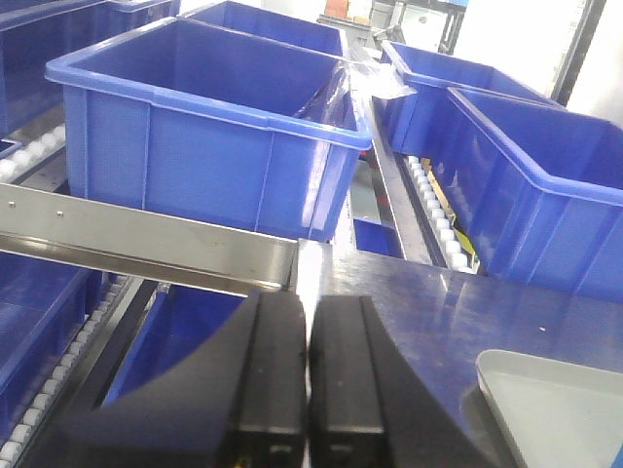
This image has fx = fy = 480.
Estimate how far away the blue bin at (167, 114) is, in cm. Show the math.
Actual span: about 32.2 cm
Edges: (65, 94), (358, 152)
Span in pixels = sqrt((358 - 65)^2 + (152 - 94)^2) = 299 px
Distance from the camera = focal length * actual span / span in pixels = 480 * 32.2 / 299 = 51.7 cm
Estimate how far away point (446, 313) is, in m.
0.48
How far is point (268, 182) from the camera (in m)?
0.56
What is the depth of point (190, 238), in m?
0.58
